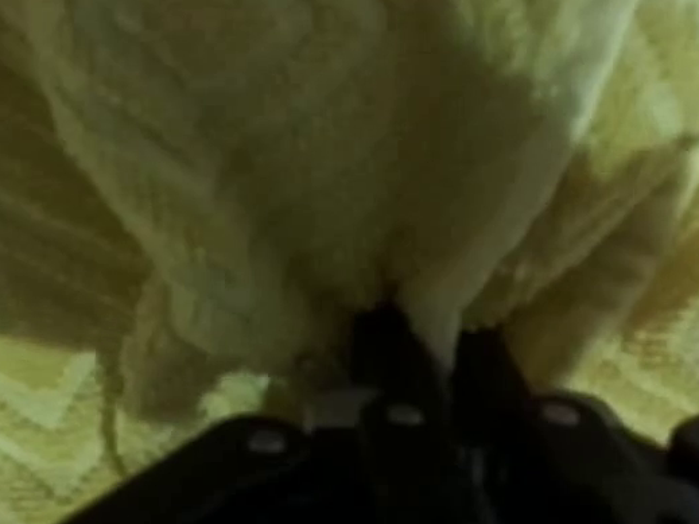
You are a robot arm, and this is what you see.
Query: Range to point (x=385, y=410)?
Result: The camera sees point (x=385, y=410) at a depth of 12.8 cm.
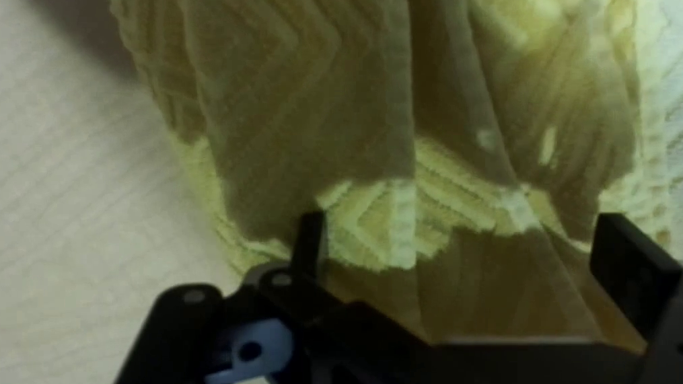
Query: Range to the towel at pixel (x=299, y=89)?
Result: The camera sees the towel at pixel (x=299, y=89) at a depth of 14.3 cm.
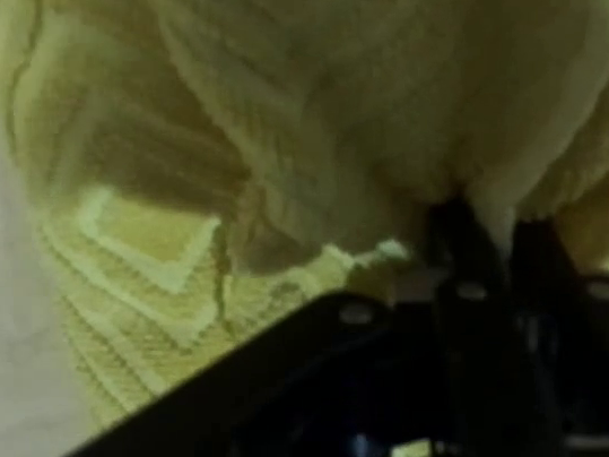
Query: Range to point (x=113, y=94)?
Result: The camera sees point (x=113, y=94) at a depth of 15.9 cm.
